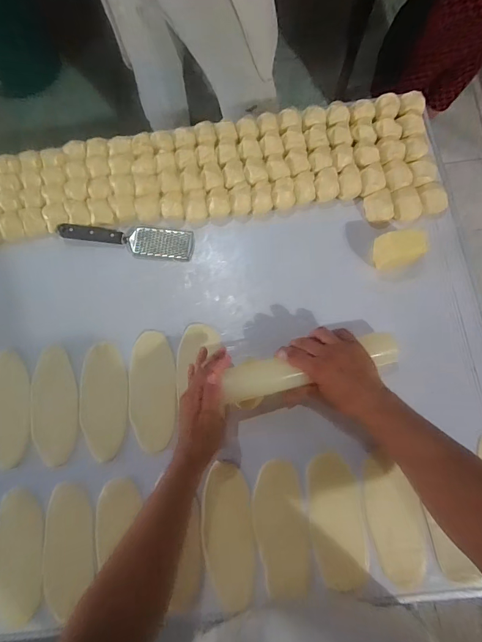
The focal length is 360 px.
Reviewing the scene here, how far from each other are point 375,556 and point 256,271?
1.509 feet

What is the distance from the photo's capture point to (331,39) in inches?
54.89

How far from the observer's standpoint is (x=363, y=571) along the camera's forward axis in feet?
1.626

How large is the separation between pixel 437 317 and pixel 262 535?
1.396ft

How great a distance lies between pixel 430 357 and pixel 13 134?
196.4 cm

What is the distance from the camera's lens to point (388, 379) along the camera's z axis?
578mm

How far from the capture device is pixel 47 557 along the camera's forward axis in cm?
53.2

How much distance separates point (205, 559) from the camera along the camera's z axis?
1.690 ft

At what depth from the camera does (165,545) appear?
413 millimetres

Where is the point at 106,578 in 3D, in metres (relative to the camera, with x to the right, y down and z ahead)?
(-0.144, 0.275, 0.379)

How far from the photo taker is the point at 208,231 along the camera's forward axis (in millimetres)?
621

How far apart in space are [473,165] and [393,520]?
157.7 cm

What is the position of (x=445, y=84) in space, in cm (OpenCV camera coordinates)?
(64.9, -75.1, 112.9)

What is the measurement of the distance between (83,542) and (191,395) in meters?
0.293

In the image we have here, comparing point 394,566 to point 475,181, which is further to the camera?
point 475,181

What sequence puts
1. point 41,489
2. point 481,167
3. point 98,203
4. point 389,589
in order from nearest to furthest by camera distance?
point 389,589, point 41,489, point 98,203, point 481,167

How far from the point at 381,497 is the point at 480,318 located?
1.018 feet

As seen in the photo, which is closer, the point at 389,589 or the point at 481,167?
the point at 389,589

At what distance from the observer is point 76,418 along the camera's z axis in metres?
0.574

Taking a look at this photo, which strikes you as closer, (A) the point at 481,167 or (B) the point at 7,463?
(B) the point at 7,463

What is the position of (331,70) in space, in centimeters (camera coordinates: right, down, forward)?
(36.7, -101.9, 145.0)

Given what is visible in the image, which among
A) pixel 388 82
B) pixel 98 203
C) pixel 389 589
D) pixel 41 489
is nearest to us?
pixel 389 589

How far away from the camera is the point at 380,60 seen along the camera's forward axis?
1.202m
